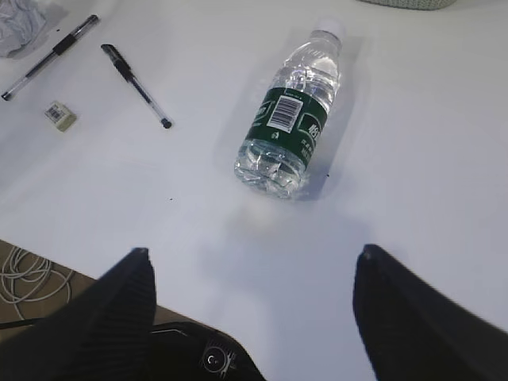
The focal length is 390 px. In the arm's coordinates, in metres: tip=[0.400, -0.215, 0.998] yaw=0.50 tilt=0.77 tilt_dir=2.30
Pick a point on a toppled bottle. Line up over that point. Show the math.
Toppled bottle: pixel (289, 111)
Where the gripper would land: (304, 285)
Gap right in the image ≈ -0.002 m
Gap up in the image ≈ 0.139 m
Image right, in the arm's axes = (cos(yaw), sin(yaw)) = (cos(0.50), sin(0.50)) = (0.878, 0.479)
Image up, in the arm's axes = (-sin(yaw), cos(yaw)) = (-0.479, 0.878)
Move = gap right × image right + gap up × image up = -0.002 × (0.878, 0.479) + 0.139 × (-0.479, 0.878) = (-0.068, 0.121) m
Target = tip + move = (0.400, -0.215) + (-0.068, 0.121) = (0.332, -0.094) m
Distance to move = √((-0.068)² + 0.121²) = 0.139 m
Lined up before the move (within 0.02 m)? 0.139 ≥ 0.02, so no
